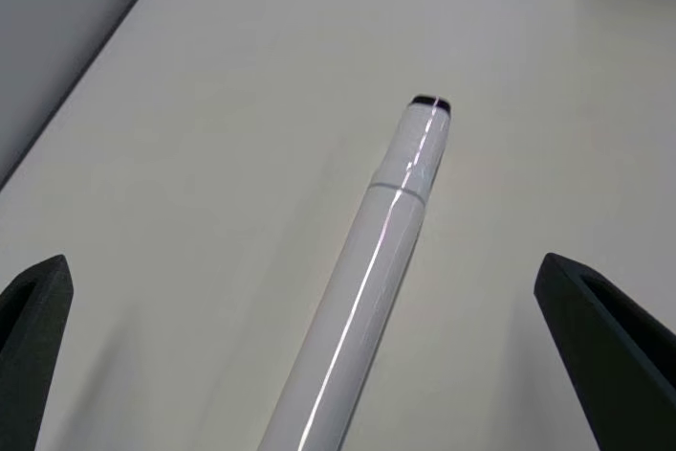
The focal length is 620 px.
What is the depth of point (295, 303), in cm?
16.9
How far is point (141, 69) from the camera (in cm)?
21.9
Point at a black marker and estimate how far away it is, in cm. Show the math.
Pixel: (342, 350)
Edges: (298, 354), (365, 380)
Apparent span = sqrt((365 - 298)^2 + (380 - 354)^2) = 72 px
Physical span ≈ 1.8 cm
Distance from the camera = focal length * physical span / apparent span = 620 * 1.8 / 72 = 15.5 cm
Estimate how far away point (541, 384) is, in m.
0.15
